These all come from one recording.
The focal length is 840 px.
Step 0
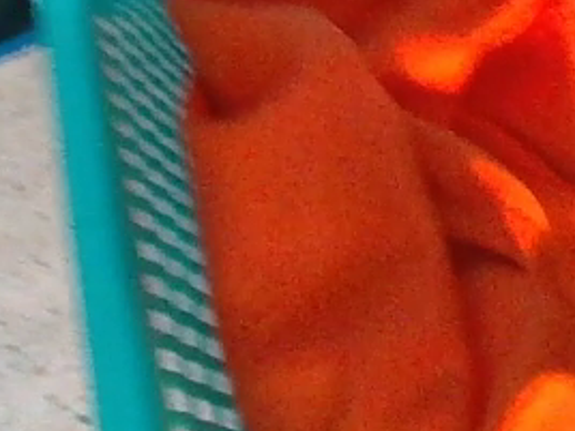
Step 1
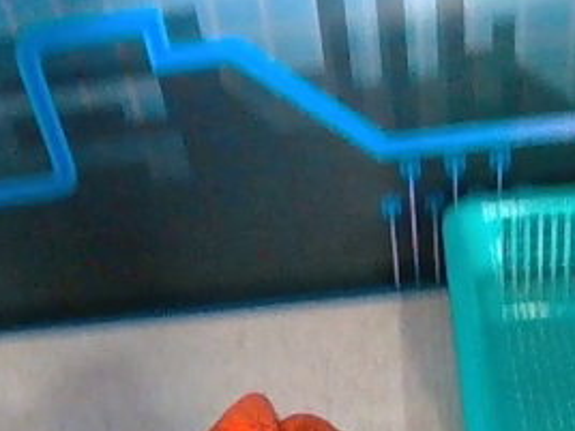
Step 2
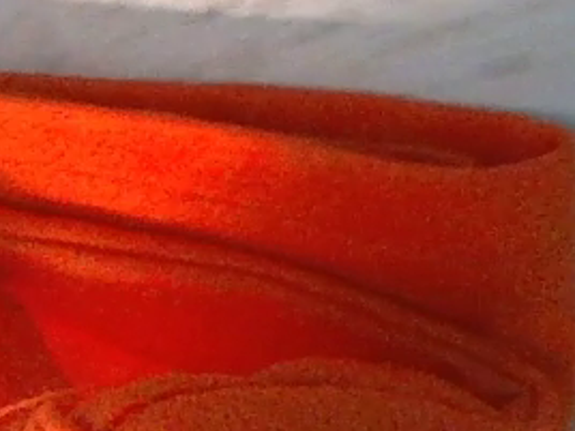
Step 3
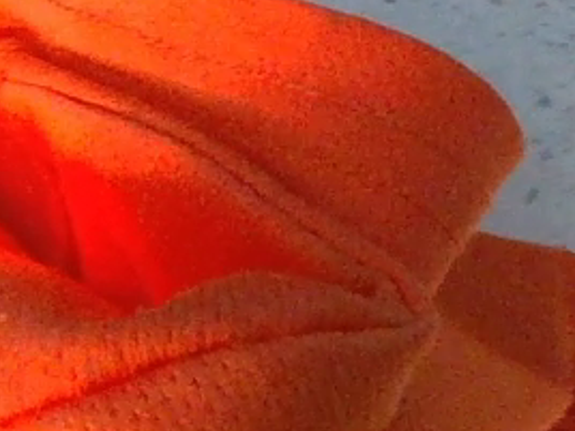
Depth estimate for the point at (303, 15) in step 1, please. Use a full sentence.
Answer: The camera is 0.612 m from the point at (303, 15) in step 1.
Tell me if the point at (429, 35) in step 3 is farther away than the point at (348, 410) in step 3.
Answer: Yep.
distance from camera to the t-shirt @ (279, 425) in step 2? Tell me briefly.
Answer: It's about 0.085 m away.
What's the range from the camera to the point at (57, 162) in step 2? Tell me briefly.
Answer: It's roughly 0.112 m from the lens.
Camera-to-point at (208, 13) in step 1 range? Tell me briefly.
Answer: I'd estimate 0.610 m.
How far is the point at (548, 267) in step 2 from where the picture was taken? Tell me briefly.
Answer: Looks like 0.091 m.
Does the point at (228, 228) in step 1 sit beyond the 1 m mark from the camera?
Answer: Nope.
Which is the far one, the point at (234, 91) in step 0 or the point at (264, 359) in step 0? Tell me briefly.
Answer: The point at (234, 91) in step 0 lies farther out.
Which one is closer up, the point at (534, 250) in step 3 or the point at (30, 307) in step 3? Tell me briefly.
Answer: The point at (30, 307) in step 3 is closer.
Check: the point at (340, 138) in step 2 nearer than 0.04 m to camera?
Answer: Nope.
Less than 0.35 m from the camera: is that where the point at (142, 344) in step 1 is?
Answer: Nope.
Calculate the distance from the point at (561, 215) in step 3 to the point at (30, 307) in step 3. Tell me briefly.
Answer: It's about 0.223 m.
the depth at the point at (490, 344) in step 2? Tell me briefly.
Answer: It's roughly 0.095 m from the lens.
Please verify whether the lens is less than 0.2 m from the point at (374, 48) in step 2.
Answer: Yep.
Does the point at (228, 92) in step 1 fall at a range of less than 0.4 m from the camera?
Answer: Nope.
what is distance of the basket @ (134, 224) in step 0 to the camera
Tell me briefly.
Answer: 0.222 m or so.
